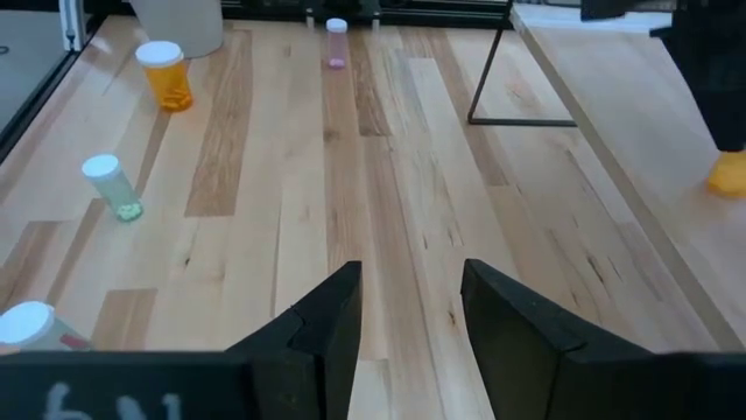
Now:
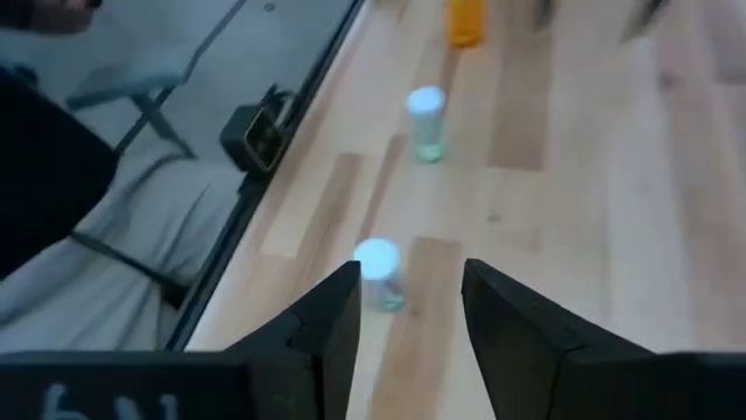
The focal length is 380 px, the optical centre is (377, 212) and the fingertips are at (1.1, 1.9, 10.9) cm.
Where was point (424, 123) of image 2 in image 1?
[104, 186]
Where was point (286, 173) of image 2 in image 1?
out of view
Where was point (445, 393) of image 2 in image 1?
out of view
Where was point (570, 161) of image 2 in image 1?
[255, 204]
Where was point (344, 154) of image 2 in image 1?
[35, 221]
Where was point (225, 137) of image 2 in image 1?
out of view
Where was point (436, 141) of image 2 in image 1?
[135, 200]
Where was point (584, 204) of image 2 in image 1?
[263, 239]
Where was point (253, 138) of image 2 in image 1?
out of view
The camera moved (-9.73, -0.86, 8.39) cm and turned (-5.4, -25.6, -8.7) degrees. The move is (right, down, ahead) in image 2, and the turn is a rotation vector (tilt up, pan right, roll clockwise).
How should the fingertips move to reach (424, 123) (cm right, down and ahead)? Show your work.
Same point in image 1: (104, 186)
Lens distortion: small
Without the rotation = (104, 186) rotated by (5.4, 25.6, 8.7) degrees = (315, 134)
Disparity in x = 315 - 424 = -109 px
Pixels from centre = 315 - 377 = -62 px
Depth = (focal length * move right - pixels from centre * move ahead) / disparity = (380 * (-9.73) - (-62) * 8.39) / (-109) = (-3697.4 - (-520.18)) / (-109) = -3177.22 / (-109) = 29.1 cm
Right of the camera = (x - centre x) * depth / focal length = (424 - 377) * 29.1 / 380 = 3.6 cm
Down from the camera = (y - centre y) * depth / focal length = (123 - 212) * 29.1 / 380 = -6.8 cm
Offset = (right, down, depth) - fingertips = (3.6, -6.8, 29.1) - (1.1, 1.9, 10.9) = (2.5, -8.7, 18.2) cm
Is that point where the fingertips would close? no
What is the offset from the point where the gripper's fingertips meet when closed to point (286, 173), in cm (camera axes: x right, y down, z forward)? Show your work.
Same point in image 1: out of view, so can't triangulate
Depth by eye: about 34.8 cm
Right of the camera = (x - centre x) * depth / focal length = (286 - 377) * 34.8 / 380 = -8.3 cm
Down from the camera = (y - centre y) * depth / focal length = (173 - 212) * 34.8 / 380 = -3.6 cm
Offset = (right, down, depth) - fingertips = (-8.3, -3.6, 34.8) - (1.1, 1.9, 10.9) = (-9.4, -5.5, 23.9) cm
Is that point where the fingertips would close? no
